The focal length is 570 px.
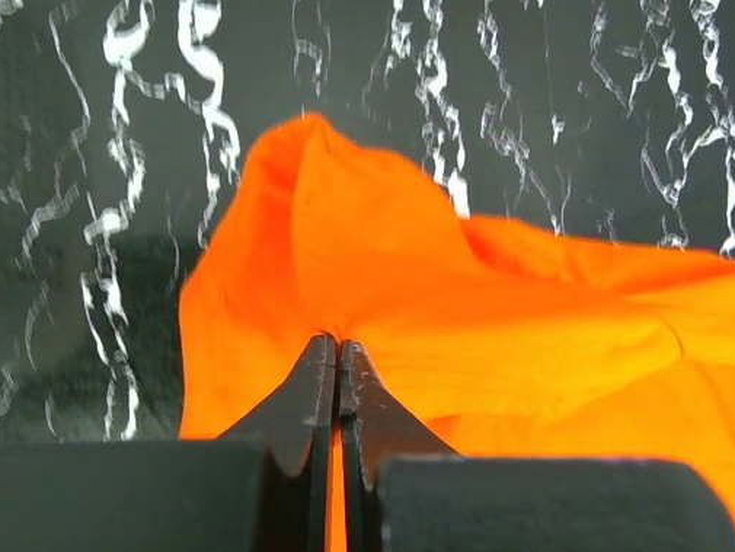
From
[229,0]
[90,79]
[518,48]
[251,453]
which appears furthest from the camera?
[518,48]

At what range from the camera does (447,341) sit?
0.836 ft

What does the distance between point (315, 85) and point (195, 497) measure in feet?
1.06

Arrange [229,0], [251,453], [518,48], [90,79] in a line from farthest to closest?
1. [518,48]
2. [229,0]
3. [90,79]
4. [251,453]

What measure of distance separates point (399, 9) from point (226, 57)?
11.2cm

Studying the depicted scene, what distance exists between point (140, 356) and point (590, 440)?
0.25 meters

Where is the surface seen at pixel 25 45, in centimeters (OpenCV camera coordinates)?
(-18.4, -12.4, 29.7)

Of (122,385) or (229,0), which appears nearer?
(122,385)

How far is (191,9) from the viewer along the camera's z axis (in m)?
0.32

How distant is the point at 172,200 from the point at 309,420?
0.24 meters

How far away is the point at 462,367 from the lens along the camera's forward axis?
0.896 ft

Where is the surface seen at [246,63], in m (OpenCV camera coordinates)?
(-0.069, -0.122, 0.323)

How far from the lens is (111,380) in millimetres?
279

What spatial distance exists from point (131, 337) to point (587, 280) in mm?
245

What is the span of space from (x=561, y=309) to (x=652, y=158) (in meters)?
0.15

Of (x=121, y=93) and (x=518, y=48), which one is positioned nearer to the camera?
(x=121, y=93)

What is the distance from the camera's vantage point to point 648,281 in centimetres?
32.8

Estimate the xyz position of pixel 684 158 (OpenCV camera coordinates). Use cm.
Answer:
(21.0, -7.8, 38.2)

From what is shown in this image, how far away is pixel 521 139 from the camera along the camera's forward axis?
1.166 feet

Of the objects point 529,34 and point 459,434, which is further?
point 529,34

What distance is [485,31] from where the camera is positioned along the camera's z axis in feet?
1.19

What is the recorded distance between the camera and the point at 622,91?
0.38m

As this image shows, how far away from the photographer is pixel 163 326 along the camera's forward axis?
11.37 inches
